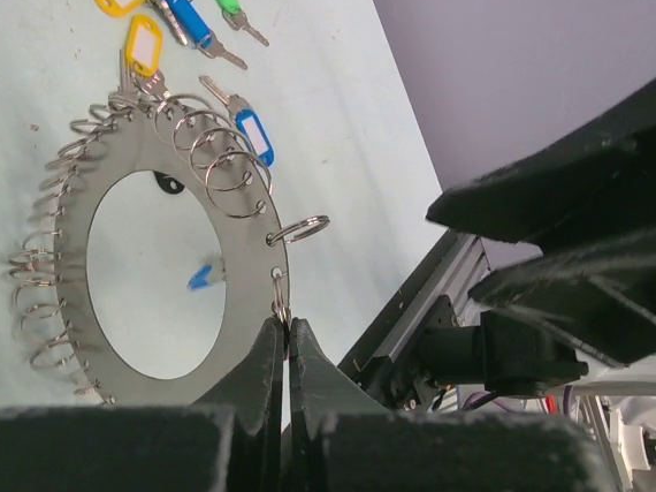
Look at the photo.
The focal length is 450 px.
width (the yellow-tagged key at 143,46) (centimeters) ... 2.3
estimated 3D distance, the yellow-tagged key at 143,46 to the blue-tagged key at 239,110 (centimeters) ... 8.7
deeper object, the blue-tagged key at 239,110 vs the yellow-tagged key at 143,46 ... blue-tagged key
